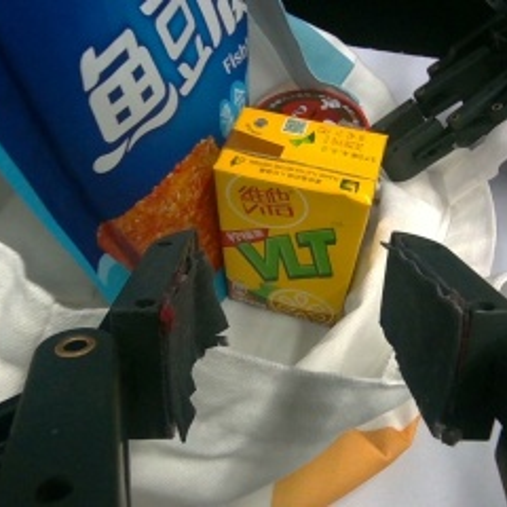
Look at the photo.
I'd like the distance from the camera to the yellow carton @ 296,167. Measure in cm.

roughly 18.0 cm

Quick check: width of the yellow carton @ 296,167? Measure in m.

roughly 0.061 m

